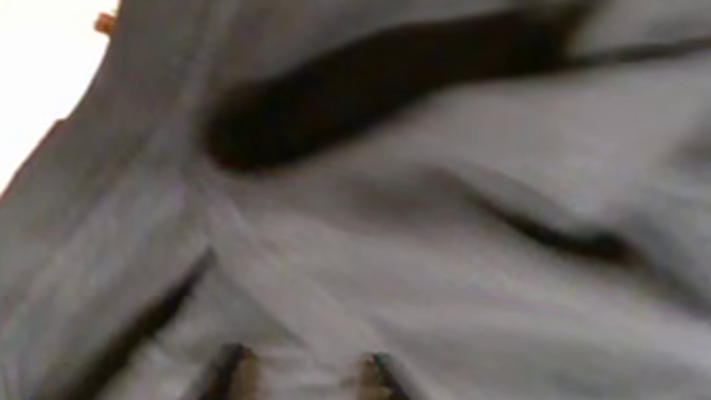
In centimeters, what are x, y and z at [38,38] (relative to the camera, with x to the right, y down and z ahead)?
(-7.3, -3.7, 14.8)

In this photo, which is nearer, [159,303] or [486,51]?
[486,51]

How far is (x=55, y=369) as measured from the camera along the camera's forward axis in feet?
0.699

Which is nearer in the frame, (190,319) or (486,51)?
(486,51)

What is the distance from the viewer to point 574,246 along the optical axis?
195 millimetres

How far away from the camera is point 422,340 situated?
21.4 centimetres

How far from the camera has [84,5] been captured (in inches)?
5.69

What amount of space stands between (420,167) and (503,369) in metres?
0.087

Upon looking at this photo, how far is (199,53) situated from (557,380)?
0.159m

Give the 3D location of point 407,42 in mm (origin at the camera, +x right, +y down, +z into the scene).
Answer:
(12, -37, 156)

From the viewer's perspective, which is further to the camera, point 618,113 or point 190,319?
point 190,319

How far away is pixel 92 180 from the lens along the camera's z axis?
172mm

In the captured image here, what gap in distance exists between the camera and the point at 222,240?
0.182 metres

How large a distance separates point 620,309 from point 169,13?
154 millimetres

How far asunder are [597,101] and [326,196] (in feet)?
0.234

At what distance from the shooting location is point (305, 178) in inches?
6.78

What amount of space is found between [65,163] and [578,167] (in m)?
0.133

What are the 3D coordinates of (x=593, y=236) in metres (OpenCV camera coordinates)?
(0.066, 0.010, 0.195)

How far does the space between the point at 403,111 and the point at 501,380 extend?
109 mm

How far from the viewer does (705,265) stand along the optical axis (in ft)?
0.678

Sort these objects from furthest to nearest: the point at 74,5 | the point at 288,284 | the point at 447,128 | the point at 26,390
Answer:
the point at 26,390 > the point at 288,284 > the point at 447,128 > the point at 74,5

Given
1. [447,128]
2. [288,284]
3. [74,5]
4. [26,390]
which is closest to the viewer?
[74,5]

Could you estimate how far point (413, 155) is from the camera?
0.568 feet
